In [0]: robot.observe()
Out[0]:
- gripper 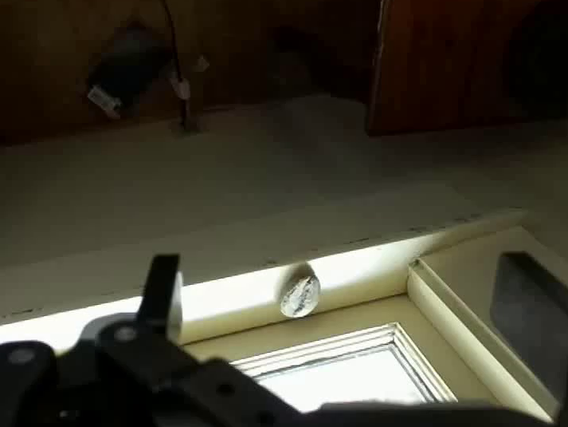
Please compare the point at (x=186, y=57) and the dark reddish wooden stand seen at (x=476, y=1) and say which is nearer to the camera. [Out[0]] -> The dark reddish wooden stand seen at (x=476, y=1).
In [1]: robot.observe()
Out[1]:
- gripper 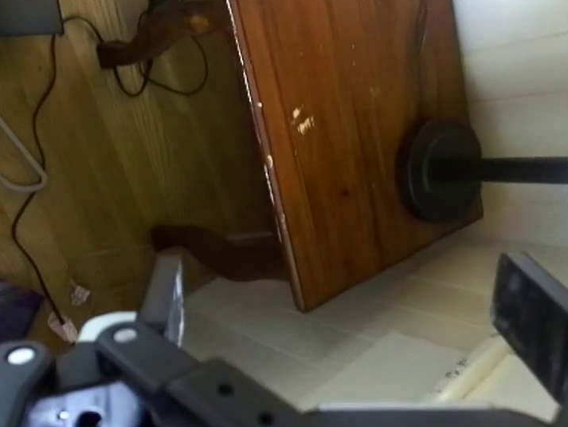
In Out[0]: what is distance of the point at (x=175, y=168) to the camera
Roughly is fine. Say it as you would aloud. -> One thousand thirty-two millimetres.
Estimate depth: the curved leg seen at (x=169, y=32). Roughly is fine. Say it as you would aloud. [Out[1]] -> Seven hundred sixty-eight millimetres.
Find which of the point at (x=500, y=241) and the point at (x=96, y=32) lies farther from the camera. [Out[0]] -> The point at (x=96, y=32).
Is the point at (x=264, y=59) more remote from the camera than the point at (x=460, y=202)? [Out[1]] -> No.
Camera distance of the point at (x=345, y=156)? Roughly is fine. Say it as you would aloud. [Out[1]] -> Seven hundred fifty-four millimetres.
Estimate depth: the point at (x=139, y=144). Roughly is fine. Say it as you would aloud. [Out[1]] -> One thousand eighty-one millimetres.
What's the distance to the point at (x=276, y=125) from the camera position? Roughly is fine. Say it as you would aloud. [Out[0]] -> One thousand one hundred eighty millimetres.
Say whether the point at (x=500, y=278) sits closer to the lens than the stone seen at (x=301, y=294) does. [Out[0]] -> Yes.
